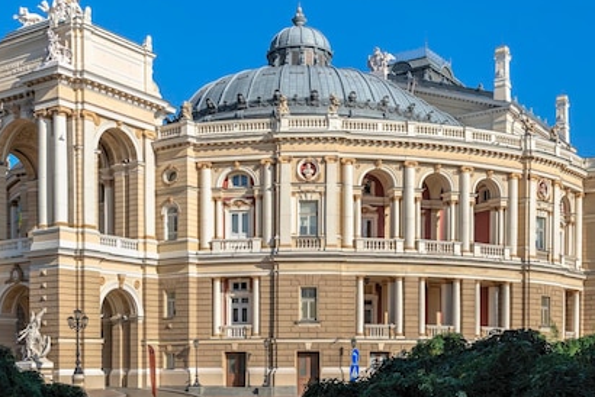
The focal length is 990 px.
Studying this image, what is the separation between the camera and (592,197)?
63253 millimetres

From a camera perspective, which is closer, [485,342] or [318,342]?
[485,342]

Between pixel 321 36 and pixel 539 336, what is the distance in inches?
2218

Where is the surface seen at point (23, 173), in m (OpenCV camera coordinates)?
(-16.29, -1.51, 58.48)

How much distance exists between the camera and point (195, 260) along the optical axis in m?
53.4

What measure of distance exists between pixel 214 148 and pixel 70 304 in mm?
11774

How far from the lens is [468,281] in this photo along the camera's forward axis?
55.0 m

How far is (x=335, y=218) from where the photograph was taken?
174 ft

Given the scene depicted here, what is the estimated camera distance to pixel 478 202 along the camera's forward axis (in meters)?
58.1

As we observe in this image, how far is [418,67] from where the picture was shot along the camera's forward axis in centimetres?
7964

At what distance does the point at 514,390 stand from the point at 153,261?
4220cm

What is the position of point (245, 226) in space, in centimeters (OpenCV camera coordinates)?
(-285, 156, 5469)

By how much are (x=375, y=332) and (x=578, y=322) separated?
15.5m

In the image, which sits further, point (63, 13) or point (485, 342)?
point (63, 13)

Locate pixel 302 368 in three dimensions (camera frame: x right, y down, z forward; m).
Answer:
(0.26, 8.97, 52.43)

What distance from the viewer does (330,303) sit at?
52.3 m

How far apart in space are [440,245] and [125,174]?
1779 cm

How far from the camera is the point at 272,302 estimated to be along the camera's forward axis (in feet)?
173

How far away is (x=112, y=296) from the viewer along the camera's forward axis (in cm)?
5360

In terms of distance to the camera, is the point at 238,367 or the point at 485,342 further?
the point at 238,367

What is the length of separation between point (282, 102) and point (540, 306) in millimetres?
19191
